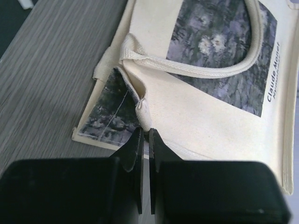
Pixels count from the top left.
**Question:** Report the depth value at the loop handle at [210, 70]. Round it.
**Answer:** 0.20 m.

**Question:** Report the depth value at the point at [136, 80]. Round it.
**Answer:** 0.17 m.

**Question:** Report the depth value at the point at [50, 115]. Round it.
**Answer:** 0.16 m.

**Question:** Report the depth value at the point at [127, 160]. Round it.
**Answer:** 0.08 m.

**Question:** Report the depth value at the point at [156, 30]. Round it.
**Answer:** 0.19 m.

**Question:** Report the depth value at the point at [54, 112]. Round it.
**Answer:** 0.16 m.

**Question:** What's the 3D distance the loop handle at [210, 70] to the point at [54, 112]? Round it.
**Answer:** 0.17 m.

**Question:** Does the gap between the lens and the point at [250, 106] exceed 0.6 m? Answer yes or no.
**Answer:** No.

